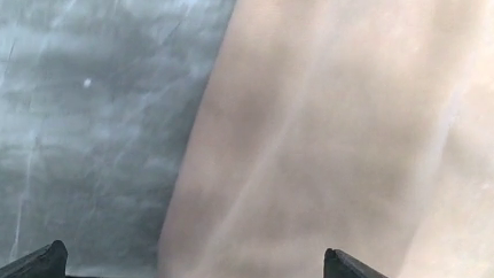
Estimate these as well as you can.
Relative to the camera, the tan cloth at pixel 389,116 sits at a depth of 19 centimetres.
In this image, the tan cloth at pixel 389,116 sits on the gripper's right.
